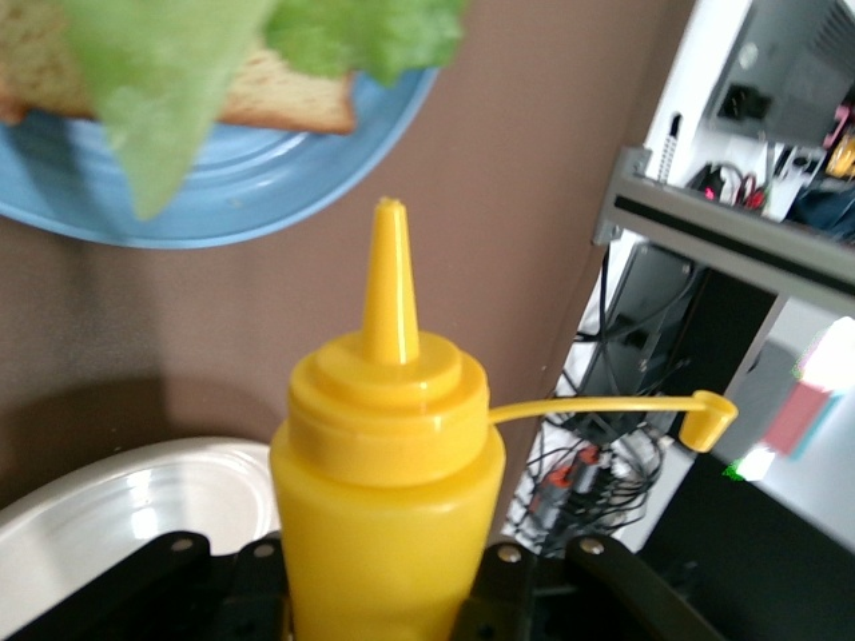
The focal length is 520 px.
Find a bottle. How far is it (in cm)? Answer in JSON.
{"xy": [388, 450], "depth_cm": 8.4}
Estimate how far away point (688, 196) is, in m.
0.381
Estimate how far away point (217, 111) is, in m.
0.125
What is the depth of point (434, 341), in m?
0.100
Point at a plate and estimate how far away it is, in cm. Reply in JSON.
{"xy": [257, 180], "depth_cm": 19.7}
